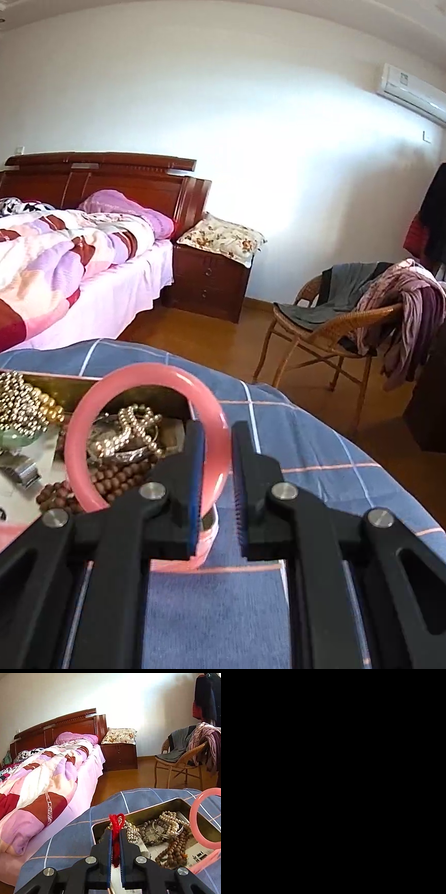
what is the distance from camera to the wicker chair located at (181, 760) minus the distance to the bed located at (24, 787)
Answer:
Looks like 32.5 centimetres.
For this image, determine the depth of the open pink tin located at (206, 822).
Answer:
19.5 centimetres from the camera.
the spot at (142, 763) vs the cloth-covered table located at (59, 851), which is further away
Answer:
I'd go with the spot at (142, 763).
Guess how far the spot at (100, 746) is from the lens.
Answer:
Close to 206.3 centimetres.
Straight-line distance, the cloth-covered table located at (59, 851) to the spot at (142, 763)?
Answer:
Straight line: 226.6 centimetres.
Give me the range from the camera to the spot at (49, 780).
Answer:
About 74.0 centimetres from the camera.
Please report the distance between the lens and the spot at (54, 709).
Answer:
About 212.8 centimetres from the camera.
